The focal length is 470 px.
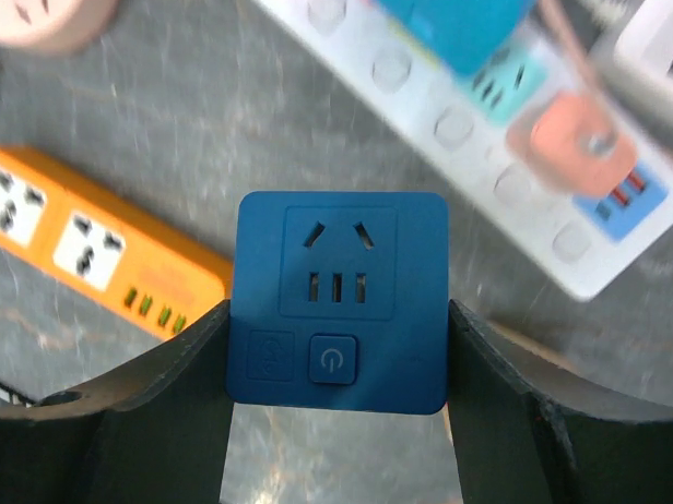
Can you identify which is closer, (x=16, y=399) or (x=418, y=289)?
(x=418, y=289)

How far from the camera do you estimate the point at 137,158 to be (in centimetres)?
28.3

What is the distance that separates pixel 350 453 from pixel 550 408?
26.4 centimetres

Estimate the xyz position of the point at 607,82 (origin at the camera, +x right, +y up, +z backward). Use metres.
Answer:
(0.144, 0.090, -0.245)

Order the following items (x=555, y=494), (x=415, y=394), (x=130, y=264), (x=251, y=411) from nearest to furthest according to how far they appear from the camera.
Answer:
(x=555, y=494), (x=415, y=394), (x=130, y=264), (x=251, y=411)

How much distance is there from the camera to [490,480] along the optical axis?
9.6 centimetres

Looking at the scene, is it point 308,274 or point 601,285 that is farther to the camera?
point 601,285

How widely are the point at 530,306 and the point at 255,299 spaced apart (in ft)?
0.671

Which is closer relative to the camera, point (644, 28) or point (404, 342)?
point (404, 342)

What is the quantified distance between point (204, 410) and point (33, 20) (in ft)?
0.792

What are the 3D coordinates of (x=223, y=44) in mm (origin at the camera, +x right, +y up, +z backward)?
(-63, 116, -265)

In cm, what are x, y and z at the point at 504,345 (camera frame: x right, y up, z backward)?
(3.7, -2.1, -10.4)

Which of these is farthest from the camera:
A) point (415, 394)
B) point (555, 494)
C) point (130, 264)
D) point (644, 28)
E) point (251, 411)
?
point (251, 411)

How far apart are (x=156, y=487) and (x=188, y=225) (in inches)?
8.76

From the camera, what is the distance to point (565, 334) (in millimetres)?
278

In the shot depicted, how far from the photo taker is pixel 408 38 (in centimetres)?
22.6

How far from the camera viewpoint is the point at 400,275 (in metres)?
0.122

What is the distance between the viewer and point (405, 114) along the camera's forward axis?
234mm

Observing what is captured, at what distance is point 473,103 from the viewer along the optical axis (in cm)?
22.9

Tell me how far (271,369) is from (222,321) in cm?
1.8

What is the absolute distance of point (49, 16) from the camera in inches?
9.55

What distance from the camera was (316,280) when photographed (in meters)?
0.127

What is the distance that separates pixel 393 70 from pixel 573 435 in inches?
8.01
